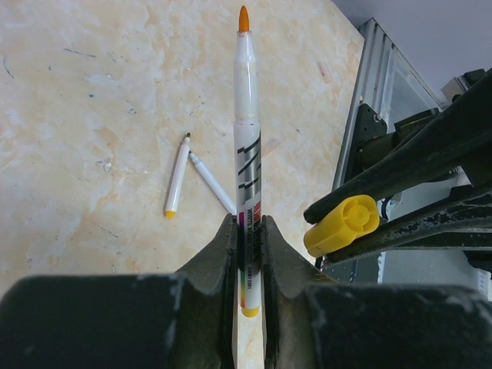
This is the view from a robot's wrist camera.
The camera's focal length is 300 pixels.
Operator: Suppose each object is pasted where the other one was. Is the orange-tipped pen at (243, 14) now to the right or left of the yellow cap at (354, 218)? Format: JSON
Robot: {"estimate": "right"}
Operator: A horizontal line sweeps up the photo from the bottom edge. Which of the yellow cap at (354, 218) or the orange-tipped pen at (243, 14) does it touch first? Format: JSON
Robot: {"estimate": "the yellow cap"}
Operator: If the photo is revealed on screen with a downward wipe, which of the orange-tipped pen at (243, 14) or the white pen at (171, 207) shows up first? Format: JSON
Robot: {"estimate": "the orange-tipped pen"}
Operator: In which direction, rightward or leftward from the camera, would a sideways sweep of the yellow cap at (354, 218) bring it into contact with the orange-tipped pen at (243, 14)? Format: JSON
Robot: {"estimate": "leftward"}
